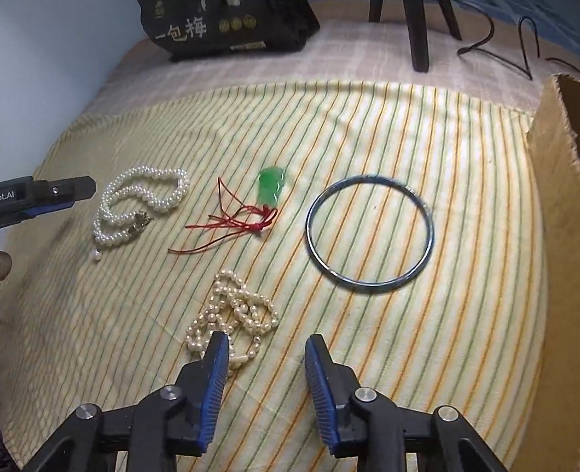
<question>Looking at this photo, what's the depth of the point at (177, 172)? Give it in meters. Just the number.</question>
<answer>0.208</answer>
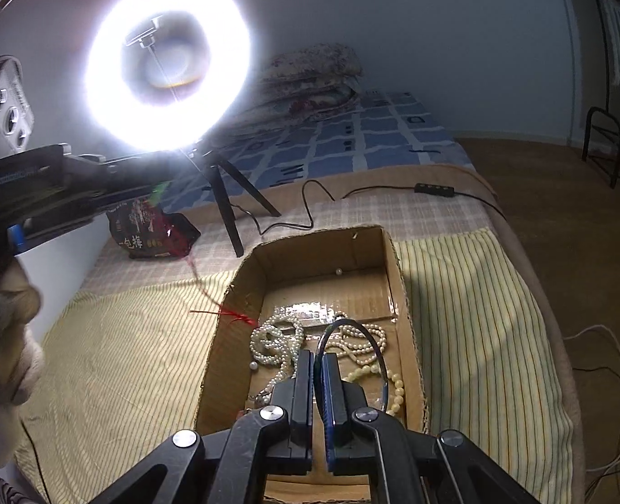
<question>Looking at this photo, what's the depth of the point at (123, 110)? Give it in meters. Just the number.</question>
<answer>0.337</answer>
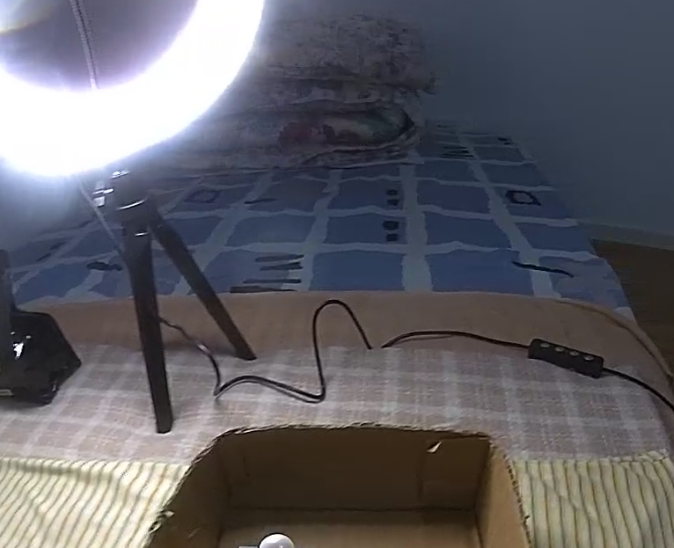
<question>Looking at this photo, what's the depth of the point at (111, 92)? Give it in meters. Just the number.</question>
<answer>0.342</answer>
